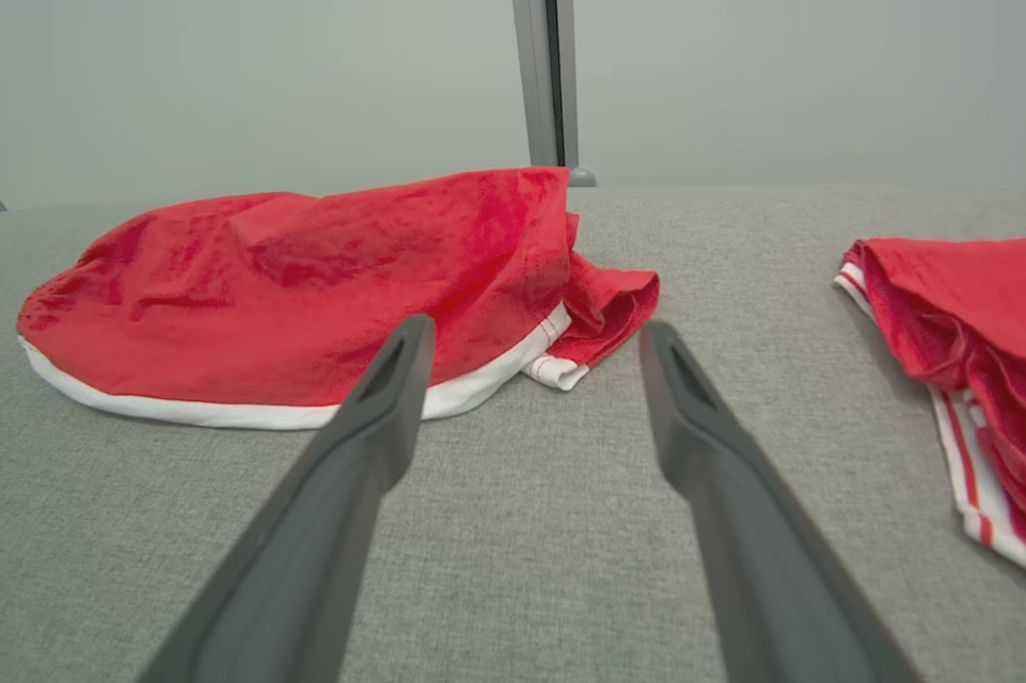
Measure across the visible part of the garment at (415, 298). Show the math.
True size ≈ 31.1 cm
Opposite edges: (20, 338), (654, 274)
Apparent size = sqrt((654 - 20)^2 + (338 - 274)^2) = 637 px
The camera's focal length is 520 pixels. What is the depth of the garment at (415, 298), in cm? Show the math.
Distance = focal length * true size / apparent size = 520 * 31.1 / 637 = 25.4 cm
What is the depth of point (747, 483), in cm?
6.9
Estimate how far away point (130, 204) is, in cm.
46.9
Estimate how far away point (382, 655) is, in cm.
15.7
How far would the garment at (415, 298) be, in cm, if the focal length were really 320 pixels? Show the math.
Distance = focal length * true size / apparent size = 320 * 31.1 / 637 = 15.6 cm
